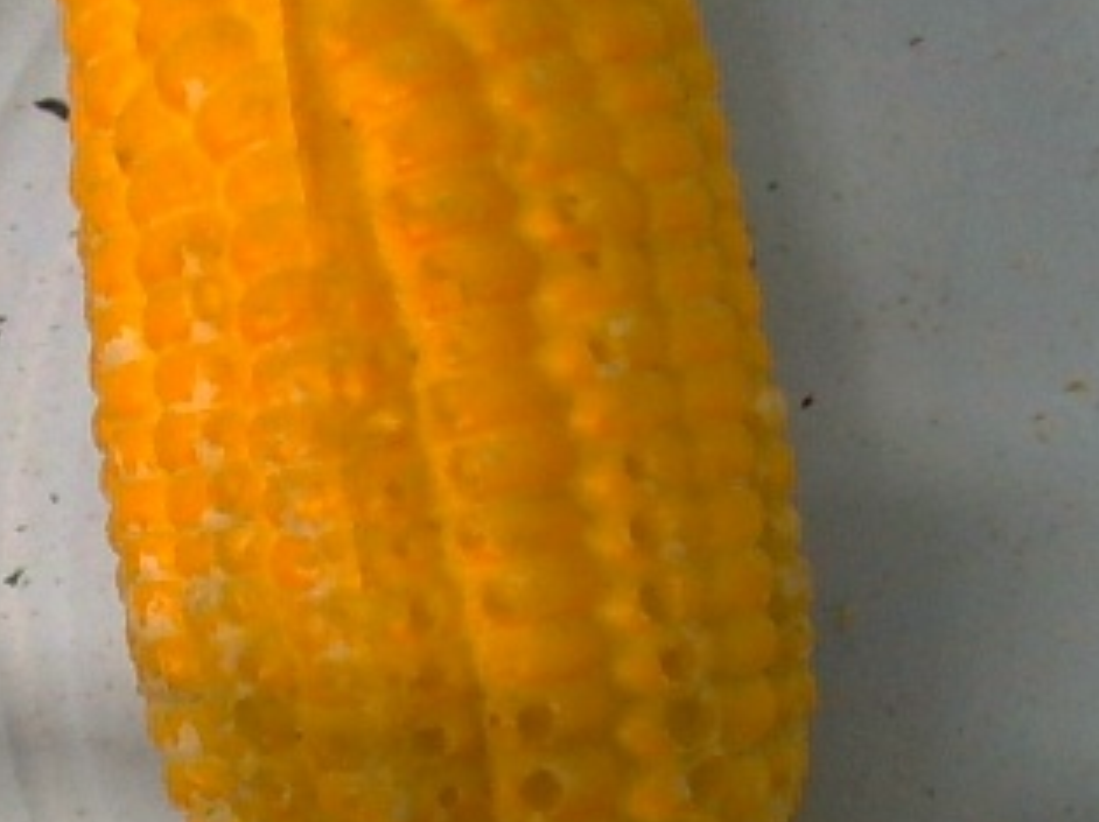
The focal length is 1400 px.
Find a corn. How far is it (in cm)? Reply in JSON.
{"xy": [439, 421], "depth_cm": 7.9}
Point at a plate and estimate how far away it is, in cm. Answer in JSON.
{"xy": [1093, 36], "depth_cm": 10.9}
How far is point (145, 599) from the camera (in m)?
0.091
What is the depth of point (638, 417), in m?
0.080
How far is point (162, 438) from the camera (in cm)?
8.6
